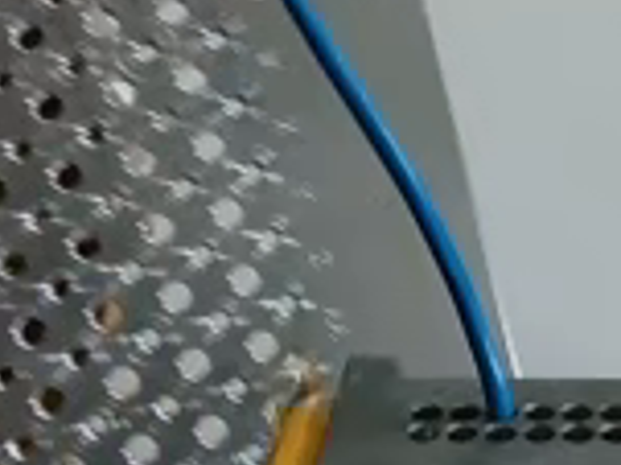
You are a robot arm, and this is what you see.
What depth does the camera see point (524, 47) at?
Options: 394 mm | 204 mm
394 mm
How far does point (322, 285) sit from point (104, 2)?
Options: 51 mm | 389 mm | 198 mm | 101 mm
101 mm
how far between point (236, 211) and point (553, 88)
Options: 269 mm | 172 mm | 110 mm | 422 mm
110 mm
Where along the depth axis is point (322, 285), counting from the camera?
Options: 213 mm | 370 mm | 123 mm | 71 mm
370 mm
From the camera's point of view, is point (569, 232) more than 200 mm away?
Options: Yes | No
Yes
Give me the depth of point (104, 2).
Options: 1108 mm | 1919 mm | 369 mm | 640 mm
369 mm
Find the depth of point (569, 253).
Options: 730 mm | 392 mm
392 mm
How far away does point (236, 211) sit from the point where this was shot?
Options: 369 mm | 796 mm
369 mm
